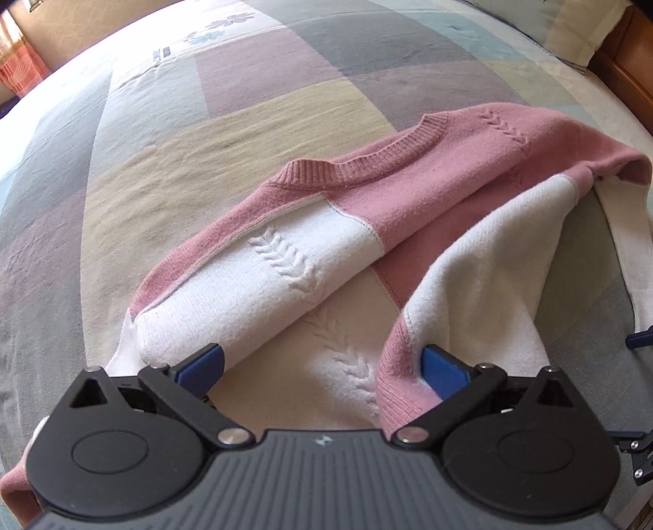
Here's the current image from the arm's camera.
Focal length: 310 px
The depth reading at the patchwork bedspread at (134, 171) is 0.272 metres.
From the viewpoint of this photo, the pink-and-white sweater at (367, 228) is 0.196 metres away.
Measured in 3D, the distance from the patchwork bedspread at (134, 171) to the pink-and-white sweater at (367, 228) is 0.260 metres.
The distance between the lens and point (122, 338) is 0.192 metres.
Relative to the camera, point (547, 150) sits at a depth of 0.225 metres.
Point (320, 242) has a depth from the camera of 0.197 metres.
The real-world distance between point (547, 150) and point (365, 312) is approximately 0.249 metres.
